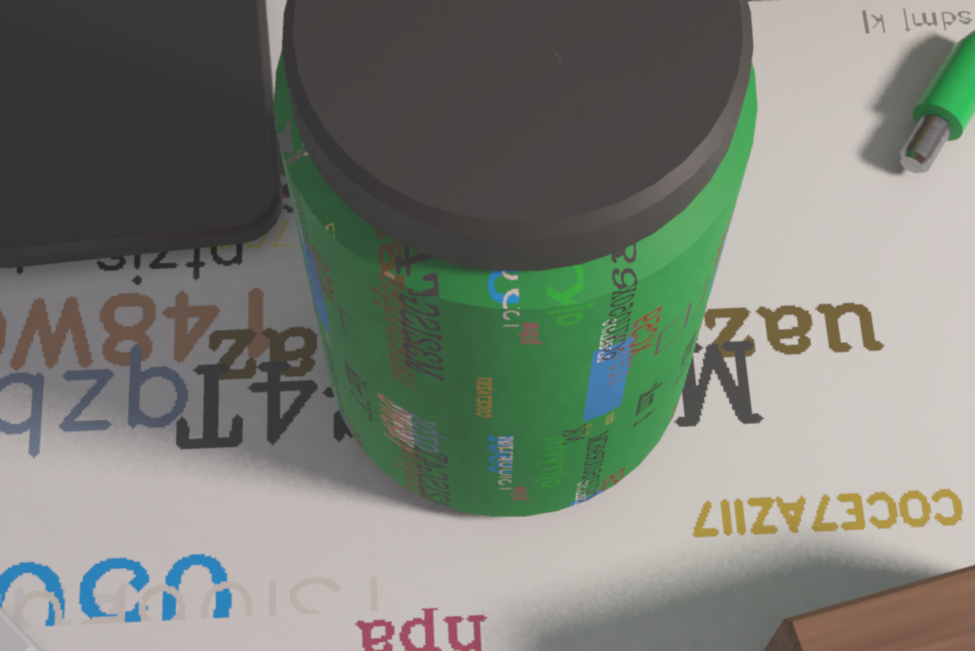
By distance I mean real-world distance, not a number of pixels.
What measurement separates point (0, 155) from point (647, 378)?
0.574 ft

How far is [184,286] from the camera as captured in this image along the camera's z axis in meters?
0.401

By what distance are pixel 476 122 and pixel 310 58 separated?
0.029 m

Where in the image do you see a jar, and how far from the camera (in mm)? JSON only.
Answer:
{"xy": [513, 226], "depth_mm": 257}

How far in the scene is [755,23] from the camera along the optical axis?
43.2 cm

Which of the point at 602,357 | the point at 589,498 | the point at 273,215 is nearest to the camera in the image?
the point at 602,357

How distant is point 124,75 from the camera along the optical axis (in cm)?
41.5

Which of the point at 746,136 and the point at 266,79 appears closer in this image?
the point at 746,136

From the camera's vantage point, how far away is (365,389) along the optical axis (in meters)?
0.335

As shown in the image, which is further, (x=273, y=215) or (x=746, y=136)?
(x=273, y=215)

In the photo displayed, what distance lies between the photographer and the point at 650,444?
37.1 cm

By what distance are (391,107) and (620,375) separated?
7.4 centimetres

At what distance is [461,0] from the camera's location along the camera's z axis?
273 mm

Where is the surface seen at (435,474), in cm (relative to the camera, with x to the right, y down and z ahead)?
(-1.1, 3.1, 35.5)

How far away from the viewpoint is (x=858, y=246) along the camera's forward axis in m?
0.406

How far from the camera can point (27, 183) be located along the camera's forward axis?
0.403 meters

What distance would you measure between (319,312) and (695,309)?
73 millimetres

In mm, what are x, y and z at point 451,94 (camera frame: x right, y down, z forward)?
(-6, -36, 266)
